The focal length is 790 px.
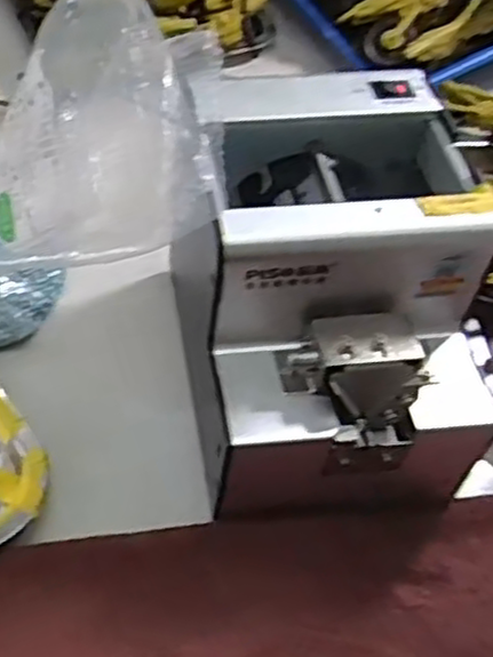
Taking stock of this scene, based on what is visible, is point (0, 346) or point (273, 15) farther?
point (273, 15)

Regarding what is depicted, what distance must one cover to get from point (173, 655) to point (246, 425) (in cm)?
11.1

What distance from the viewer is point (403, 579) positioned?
389 millimetres

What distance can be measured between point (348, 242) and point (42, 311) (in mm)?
209

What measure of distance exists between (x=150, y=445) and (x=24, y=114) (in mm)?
195

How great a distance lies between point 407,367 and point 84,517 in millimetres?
186

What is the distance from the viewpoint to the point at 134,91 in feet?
1.15

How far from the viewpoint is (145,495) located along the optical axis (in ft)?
1.38

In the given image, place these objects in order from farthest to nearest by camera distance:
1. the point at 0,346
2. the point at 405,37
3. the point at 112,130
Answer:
1. the point at 405,37
2. the point at 0,346
3. the point at 112,130

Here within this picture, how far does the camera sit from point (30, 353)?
0.46 m

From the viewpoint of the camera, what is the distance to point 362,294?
36.8 centimetres

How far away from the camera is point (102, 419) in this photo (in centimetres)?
44.3

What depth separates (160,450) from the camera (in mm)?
432

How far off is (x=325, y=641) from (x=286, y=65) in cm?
46.9

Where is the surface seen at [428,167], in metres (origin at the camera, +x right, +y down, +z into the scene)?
(0.088, -0.079, 0.401)

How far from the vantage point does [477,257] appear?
0.36 metres

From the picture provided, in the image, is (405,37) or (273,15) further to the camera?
(273,15)

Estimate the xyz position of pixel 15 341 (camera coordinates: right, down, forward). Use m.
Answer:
(-0.135, 0.007, 0.449)

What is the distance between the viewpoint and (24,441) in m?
0.40

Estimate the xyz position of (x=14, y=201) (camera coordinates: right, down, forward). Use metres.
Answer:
(-0.130, -0.071, 0.428)

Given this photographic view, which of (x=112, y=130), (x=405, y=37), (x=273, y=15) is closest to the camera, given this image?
(x=112, y=130)

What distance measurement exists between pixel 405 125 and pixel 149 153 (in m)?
0.14
